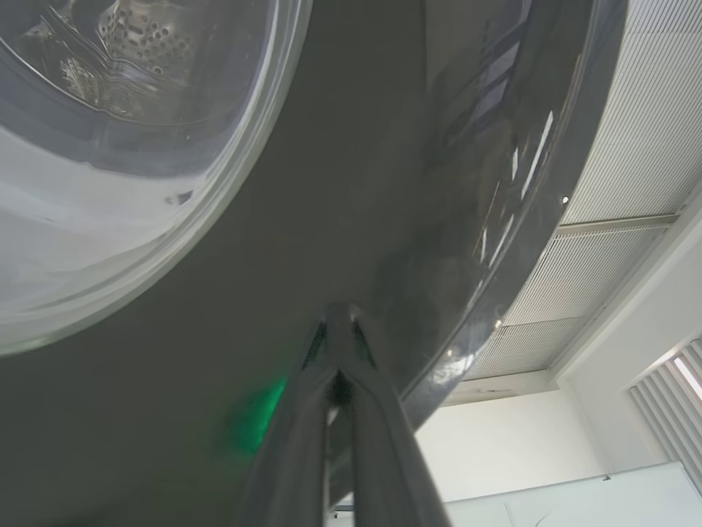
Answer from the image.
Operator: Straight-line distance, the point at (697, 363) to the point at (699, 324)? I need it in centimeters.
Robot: 26.0
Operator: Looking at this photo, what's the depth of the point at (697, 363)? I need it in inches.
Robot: 80.4
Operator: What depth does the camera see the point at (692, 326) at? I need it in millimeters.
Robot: 2011
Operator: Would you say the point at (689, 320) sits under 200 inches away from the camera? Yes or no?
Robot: yes
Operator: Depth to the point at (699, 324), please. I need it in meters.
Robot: 1.978
